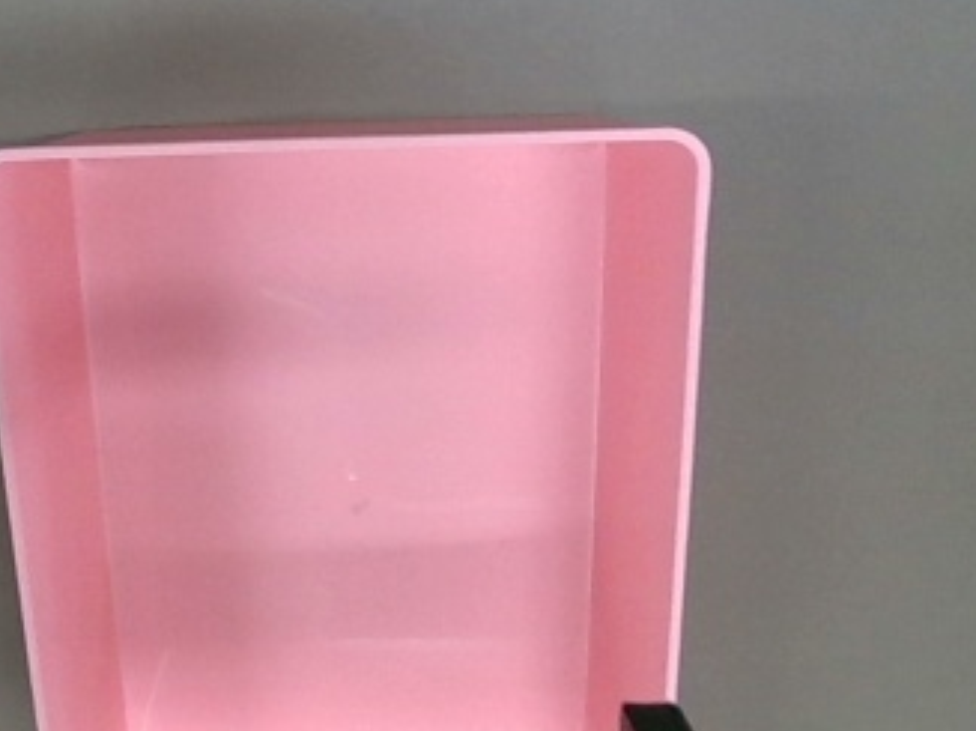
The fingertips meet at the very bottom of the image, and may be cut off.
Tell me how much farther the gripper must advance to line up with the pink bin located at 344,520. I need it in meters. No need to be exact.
0.35
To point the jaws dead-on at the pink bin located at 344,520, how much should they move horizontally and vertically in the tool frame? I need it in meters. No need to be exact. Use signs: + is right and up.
[0.01, -0.08]
